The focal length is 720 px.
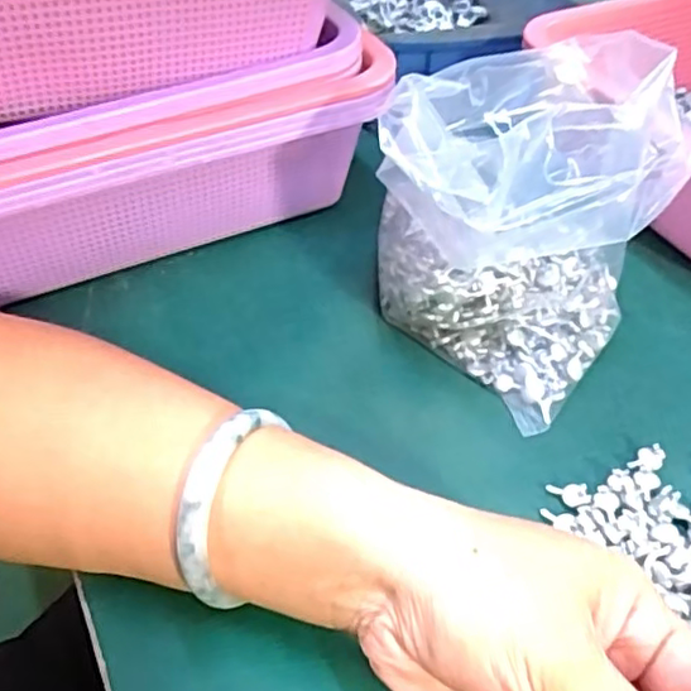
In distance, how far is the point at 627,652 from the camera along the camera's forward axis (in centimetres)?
21.0

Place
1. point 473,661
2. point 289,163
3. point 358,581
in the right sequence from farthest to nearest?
point 289,163 > point 358,581 > point 473,661

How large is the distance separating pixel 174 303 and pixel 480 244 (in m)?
0.18

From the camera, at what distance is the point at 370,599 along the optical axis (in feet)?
0.71

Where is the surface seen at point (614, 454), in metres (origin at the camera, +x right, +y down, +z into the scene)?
(0.122, 0.049, 0.330)

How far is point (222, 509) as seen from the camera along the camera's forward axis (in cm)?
23.0

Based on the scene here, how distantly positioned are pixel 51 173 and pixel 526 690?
0.929 ft

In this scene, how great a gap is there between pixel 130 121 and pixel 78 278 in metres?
0.10

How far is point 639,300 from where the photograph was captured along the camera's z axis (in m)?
0.40

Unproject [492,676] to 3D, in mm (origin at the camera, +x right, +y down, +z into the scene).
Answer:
(38, 87, 190)

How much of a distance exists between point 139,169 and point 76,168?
0.094ft

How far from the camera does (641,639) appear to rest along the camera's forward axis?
0.21 m

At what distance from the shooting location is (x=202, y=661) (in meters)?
0.26

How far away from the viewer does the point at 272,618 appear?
0.891ft

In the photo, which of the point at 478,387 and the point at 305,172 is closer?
the point at 478,387

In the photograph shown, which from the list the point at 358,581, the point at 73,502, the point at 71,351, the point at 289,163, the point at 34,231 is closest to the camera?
the point at 358,581

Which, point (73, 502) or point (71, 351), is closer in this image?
point (73, 502)

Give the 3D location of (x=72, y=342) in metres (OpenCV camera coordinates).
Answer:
(-0.106, -0.001, 0.279)

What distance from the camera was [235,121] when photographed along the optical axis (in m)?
0.36

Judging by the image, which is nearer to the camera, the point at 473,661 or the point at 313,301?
the point at 473,661

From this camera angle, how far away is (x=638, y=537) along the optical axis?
0.29 metres

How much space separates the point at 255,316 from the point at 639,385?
200 mm

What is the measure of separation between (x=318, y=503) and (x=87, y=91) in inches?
9.00
